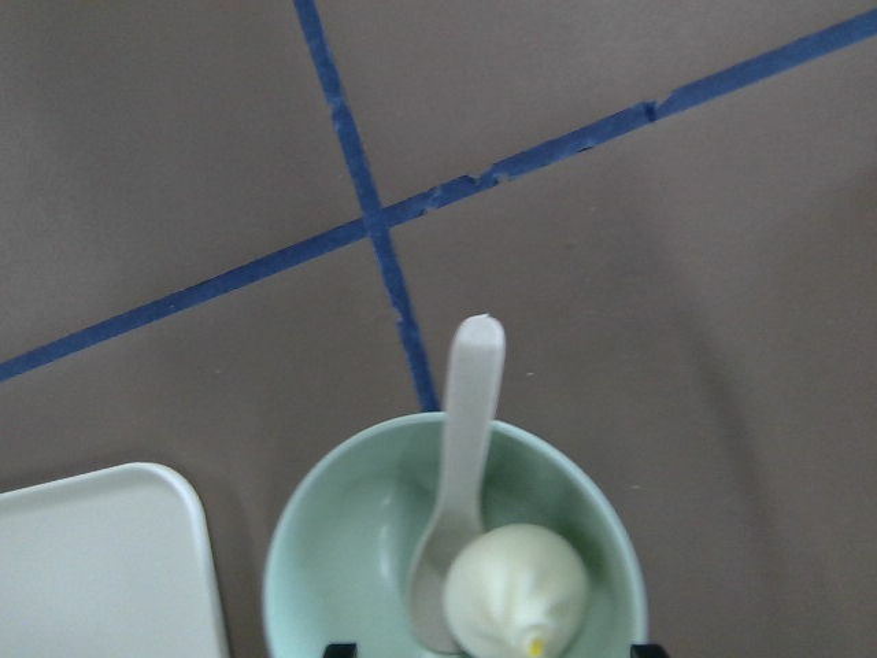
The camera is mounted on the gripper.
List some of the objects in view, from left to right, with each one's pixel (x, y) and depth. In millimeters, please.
white tray: [114, 562]; 318 mm
light green bowl: [341, 547]; 261 mm
white spoon: [476, 359]; 277 mm
white round food: [517, 590]; 234 mm

